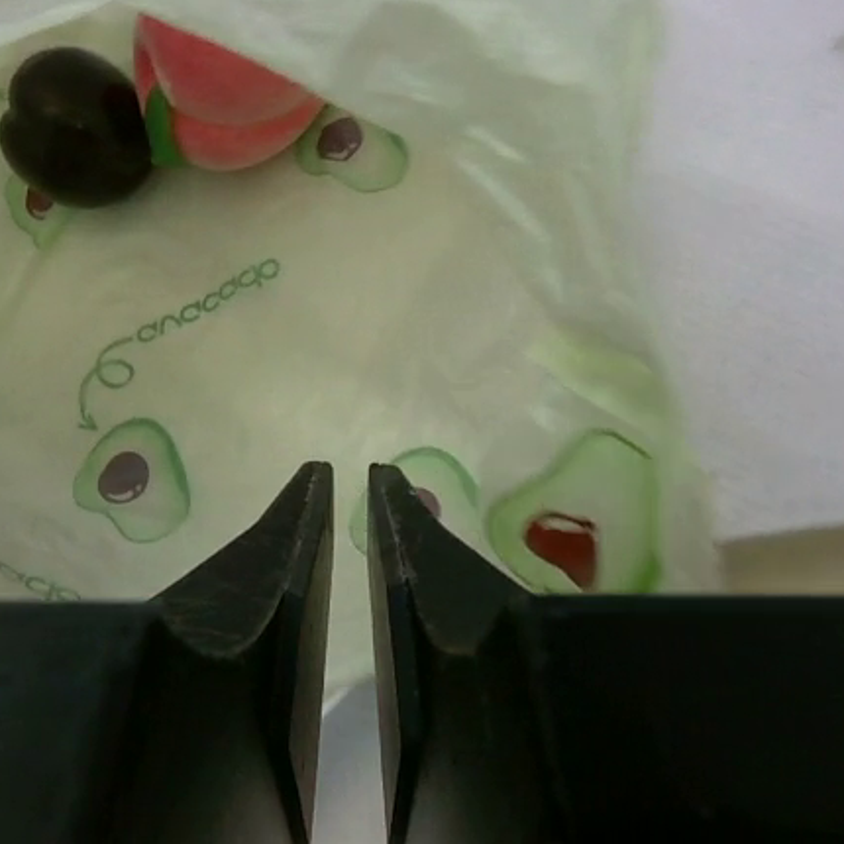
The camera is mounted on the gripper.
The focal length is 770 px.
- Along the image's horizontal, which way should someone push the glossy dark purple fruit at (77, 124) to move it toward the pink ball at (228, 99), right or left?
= right
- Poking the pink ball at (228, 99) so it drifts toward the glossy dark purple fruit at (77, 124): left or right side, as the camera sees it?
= right
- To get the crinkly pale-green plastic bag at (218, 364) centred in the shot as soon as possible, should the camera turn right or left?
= left
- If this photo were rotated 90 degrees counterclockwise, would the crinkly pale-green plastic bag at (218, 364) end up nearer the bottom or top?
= bottom
